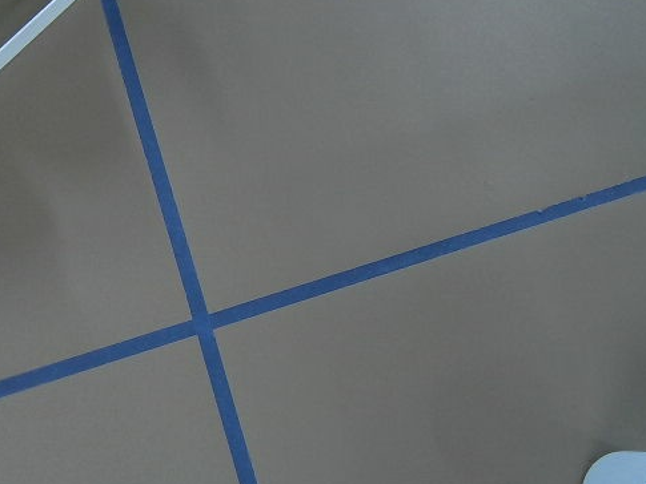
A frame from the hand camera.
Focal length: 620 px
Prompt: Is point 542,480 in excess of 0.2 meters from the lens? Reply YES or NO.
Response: YES

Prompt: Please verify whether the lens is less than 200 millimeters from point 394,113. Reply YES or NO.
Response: NO

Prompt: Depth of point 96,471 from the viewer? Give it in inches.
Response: 14.7 inches

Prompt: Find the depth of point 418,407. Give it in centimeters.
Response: 38.7 centimeters

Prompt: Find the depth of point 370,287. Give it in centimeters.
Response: 39.9 centimeters

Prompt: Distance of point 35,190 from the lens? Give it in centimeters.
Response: 40.0 centimeters

